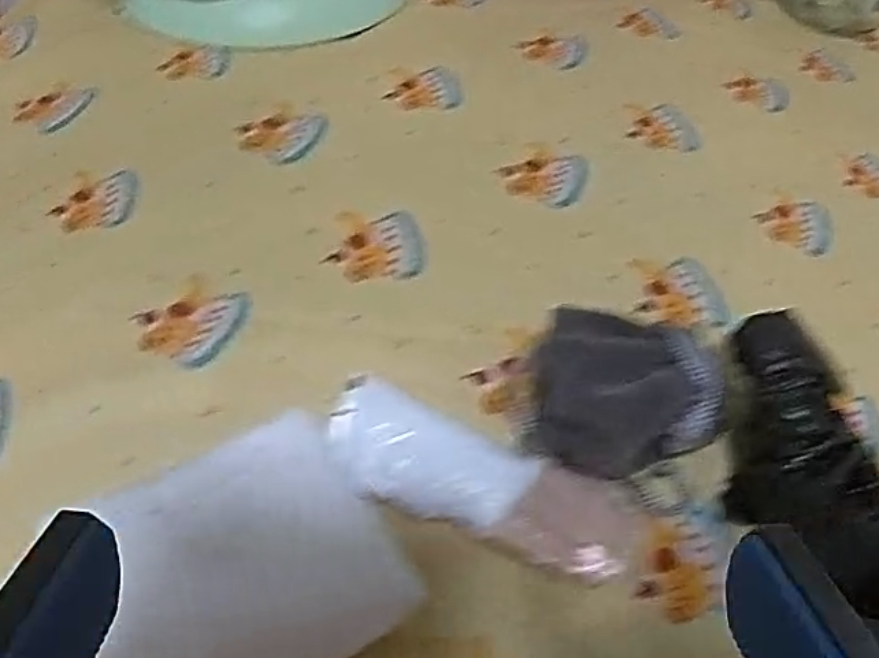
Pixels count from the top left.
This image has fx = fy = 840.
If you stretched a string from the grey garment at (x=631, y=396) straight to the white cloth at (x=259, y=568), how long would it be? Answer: 11.3 cm
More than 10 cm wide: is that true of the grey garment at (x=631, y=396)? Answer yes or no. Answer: no
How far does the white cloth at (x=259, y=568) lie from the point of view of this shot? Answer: 20.1 cm
